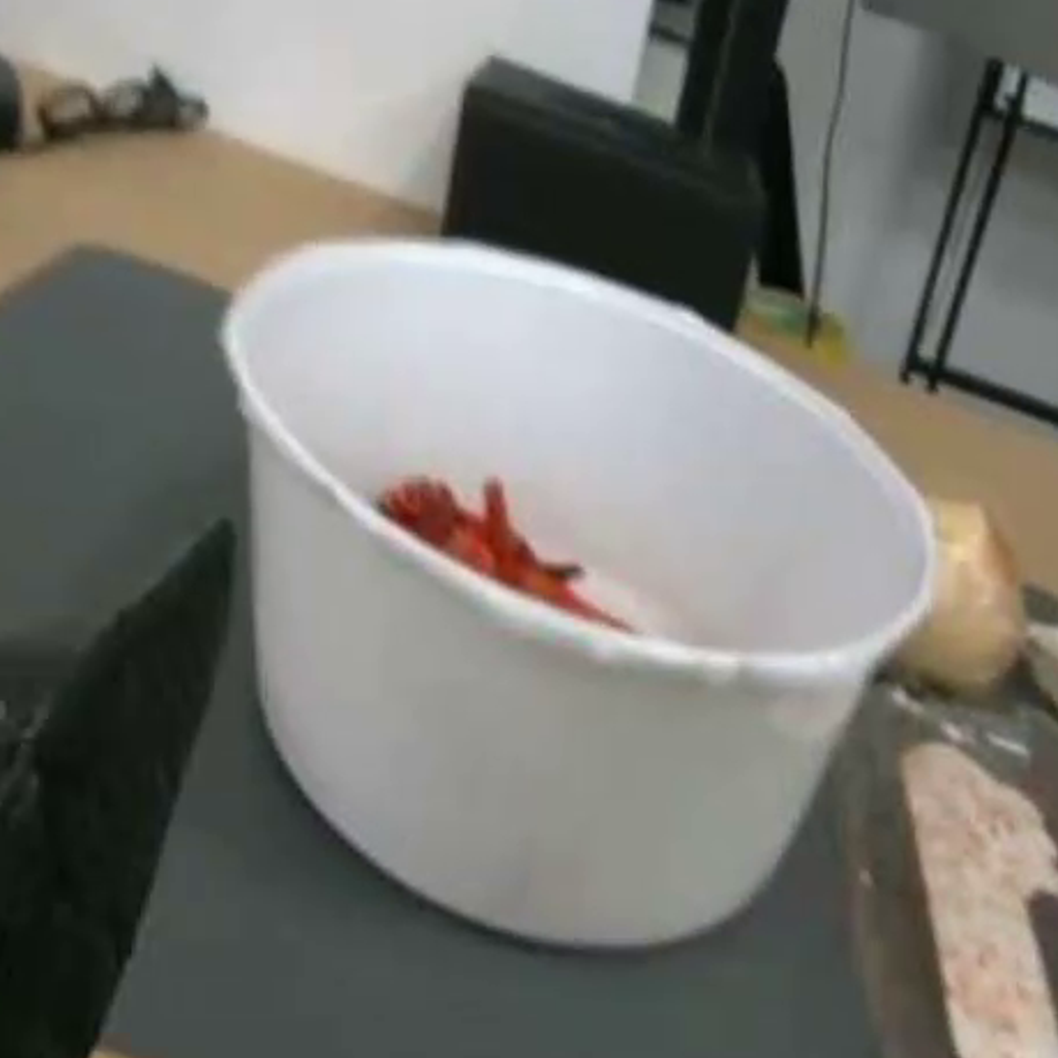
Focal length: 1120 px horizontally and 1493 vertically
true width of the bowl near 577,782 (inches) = 7.0
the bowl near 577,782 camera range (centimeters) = 29.4
